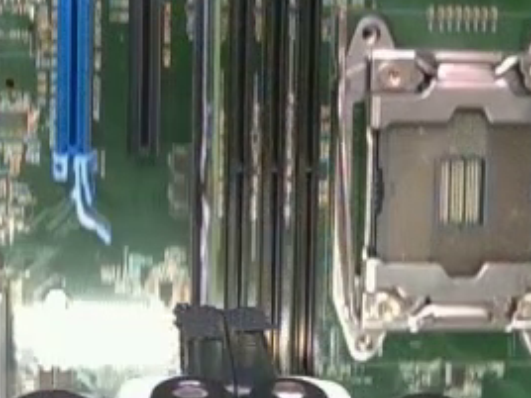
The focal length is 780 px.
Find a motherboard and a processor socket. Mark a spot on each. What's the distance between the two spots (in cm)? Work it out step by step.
Motherboard: at (308, 0), depth ≈ 23.1 cm
Processor socket: at (462, 222), depth ≈ 23.4 cm
Difference across the image ≈ 8.1 cm
Depth difference = 23.4 - 23.1 = 0.3 cm
Straight-line distance = √(difference across the image² + depth difference²) = √(8.1² + 0.3²) = 8.1 cm
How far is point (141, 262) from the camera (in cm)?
23.4
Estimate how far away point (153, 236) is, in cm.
23.3
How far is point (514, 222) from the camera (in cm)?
23.5
